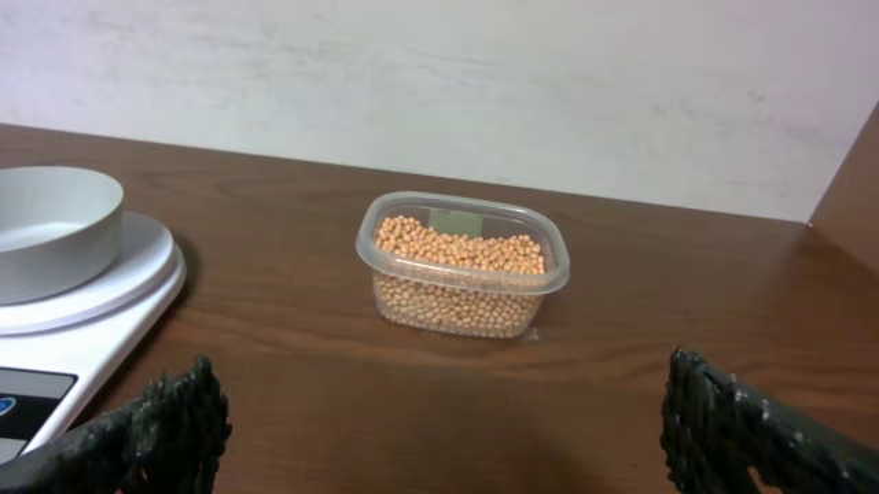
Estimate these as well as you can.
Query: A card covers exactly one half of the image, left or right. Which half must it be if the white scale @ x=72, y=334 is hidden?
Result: Left
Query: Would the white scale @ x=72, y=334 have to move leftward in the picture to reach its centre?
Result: No
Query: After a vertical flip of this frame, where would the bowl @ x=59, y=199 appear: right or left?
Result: Left
